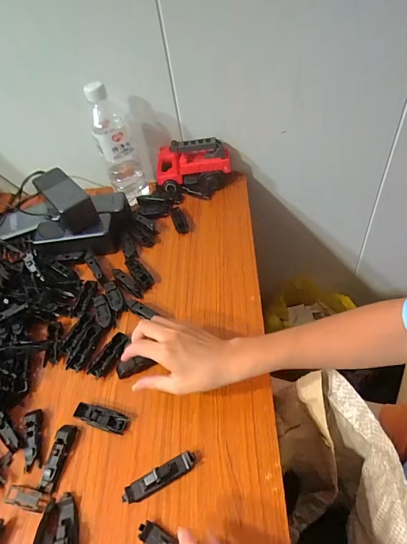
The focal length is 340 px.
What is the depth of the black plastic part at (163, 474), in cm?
35.1
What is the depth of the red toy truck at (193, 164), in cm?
64.1
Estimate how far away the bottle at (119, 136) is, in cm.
60.0
